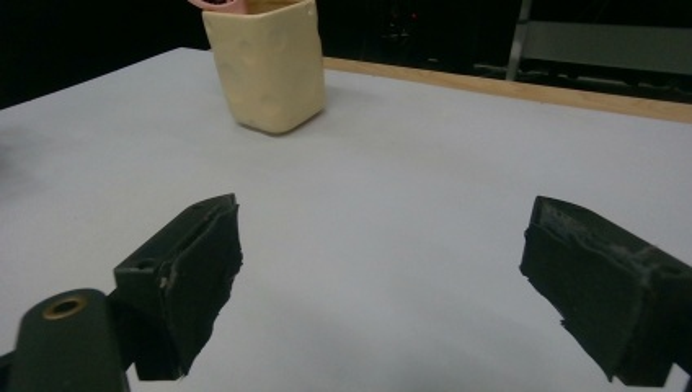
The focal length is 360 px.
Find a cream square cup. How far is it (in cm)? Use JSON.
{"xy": [265, 41], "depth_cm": 29.5}
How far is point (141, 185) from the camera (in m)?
0.303
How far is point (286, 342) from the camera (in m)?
0.182
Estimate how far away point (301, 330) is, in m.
0.186
